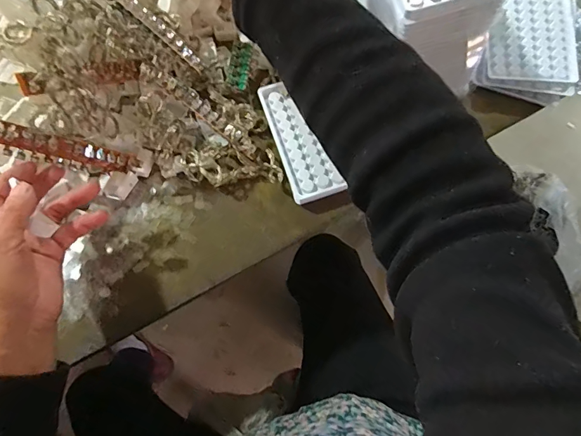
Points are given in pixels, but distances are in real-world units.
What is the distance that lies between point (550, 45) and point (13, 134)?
0.535 metres

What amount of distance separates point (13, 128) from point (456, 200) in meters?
0.342

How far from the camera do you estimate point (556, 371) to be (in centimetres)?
15.3

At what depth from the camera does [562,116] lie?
4.002ft

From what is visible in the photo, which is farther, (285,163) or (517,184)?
(517,184)

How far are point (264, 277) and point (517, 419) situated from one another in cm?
96.5

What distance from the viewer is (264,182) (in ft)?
1.354

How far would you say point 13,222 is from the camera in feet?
0.952

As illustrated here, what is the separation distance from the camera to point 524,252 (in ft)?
0.635

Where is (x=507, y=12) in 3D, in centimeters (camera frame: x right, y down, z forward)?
(24.1, -22.8, 43.9)

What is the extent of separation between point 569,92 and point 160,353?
0.955 m

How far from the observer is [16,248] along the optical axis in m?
0.280

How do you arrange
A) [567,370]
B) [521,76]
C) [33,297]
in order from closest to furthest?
[567,370]
[33,297]
[521,76]

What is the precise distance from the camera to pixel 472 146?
212 millimetres

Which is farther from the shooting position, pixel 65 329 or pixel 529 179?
pixel 529 179

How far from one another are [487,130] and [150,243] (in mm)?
378

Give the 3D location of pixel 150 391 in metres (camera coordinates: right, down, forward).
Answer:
(-0.226, 0.280, 0.638)

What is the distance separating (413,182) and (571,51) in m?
0.352

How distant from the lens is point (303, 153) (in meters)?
0.402

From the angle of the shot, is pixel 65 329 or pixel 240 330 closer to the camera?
pixel 65 329

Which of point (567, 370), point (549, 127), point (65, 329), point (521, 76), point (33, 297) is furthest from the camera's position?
point (549, 127)

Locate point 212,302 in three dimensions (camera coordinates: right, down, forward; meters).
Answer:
(-0.213, 0.231, 1.077)

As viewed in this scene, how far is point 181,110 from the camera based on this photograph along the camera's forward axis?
414mm
